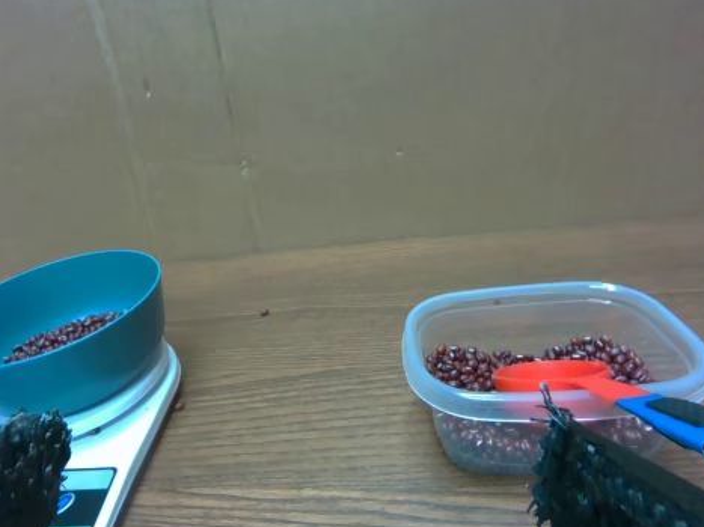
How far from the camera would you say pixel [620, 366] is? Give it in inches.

13 in

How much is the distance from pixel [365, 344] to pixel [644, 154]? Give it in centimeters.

40 cm

